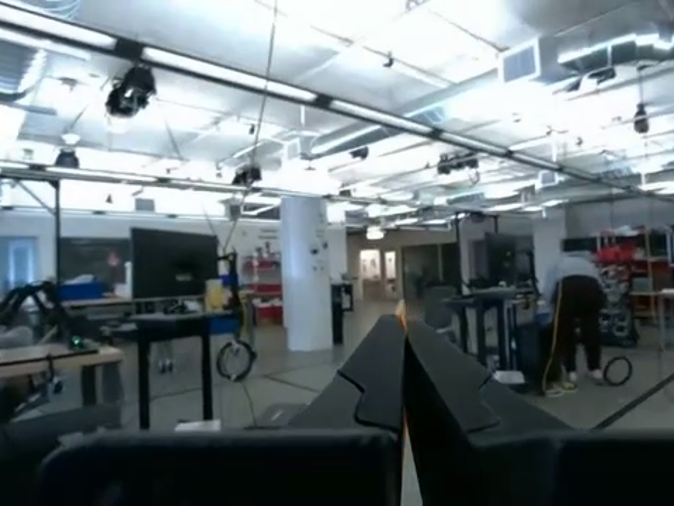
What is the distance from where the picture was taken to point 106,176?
212.05 inches

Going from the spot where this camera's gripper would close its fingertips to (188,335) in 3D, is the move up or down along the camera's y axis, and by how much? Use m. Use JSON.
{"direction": "down", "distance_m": 0.513}

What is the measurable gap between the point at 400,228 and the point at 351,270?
886 mm

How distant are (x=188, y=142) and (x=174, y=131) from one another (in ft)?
1.006

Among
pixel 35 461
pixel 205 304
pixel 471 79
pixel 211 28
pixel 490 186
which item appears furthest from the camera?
pixel 490 186

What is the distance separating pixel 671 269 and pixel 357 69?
467.9 cm

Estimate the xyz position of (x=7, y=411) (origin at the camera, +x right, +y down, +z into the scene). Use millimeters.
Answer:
(-1712, 823, 2423)

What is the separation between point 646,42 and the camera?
3.242 m

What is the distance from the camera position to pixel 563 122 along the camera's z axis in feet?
15.965

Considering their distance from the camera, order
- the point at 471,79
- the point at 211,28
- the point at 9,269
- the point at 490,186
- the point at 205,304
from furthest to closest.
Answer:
1. the point at 490,186
2. the point at 9,269
3. the point at 471,79
4. the point at 211,28
5. the point at 205,304

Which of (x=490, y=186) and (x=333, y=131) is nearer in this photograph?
(x=333, y=131)

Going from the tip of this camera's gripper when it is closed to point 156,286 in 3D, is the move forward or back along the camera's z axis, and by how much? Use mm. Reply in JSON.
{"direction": "forward", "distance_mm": 2678}

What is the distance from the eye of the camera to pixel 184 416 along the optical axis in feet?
11.785

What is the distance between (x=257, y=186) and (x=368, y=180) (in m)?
1.471

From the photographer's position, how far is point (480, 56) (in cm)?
377.3

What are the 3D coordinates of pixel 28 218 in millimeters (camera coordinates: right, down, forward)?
(-3428, -383, 5199)

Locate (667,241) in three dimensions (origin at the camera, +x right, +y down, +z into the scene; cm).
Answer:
(419.0, -15.3, 551.4)

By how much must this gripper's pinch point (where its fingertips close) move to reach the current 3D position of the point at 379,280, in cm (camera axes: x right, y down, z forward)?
(55.9, 34.4, 592.8)

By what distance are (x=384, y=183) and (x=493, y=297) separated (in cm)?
253.9

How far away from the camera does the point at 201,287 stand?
3.048 metres

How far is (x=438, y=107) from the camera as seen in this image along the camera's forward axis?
14.759ft

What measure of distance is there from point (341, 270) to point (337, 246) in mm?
336

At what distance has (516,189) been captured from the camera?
230.85 inches

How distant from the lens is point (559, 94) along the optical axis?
4.315 metres

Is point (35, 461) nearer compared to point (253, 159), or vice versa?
point (35, 461)

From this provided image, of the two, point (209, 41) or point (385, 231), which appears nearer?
point (209, 41)

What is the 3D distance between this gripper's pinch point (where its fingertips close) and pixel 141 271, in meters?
2.840
